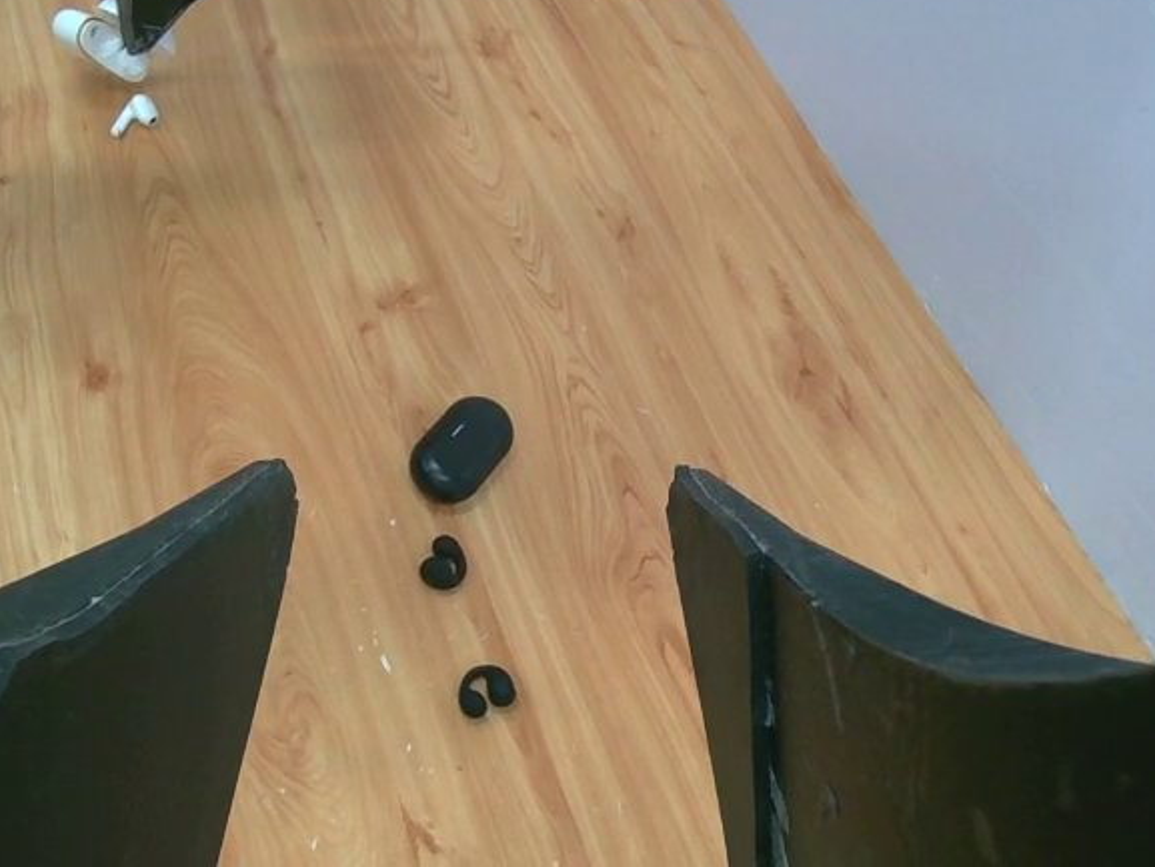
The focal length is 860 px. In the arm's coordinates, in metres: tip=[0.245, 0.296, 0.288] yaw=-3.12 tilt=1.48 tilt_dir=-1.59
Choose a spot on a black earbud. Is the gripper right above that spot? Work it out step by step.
Black earbud: at (491, 675)
Going straight down, the gripper lands at: (280, 766)
Gap right in the picture ~ 0.091 m
Gap up in the picture ~ 0.044 m
Picture right, in the arm's axes = (cos(yaw), sin(yaw)) = (cos(-3.12), sin(-3.12)) = (-1.000, -0.022)
Picture up, in the arm's axes = (-sin(yaw), cos(yaw)) = (0.022, -1.000)
Move = gap right * picture right + gap up * picture up = 0.091 * (-1.000, -0.022) + 0.044 * (0.022, -1.000) = (-0.090, -0.046) m
Goal = tip + move = (0.245, 0.296) + (-0.090, -0.046) = (0.155, 0.250) m
Length of the move = sqrt((-0.090)**2 + (-0.046)**2) = 0.101 m
Lined up (within 0.02 m)? 0.101 >= 0.02, so no
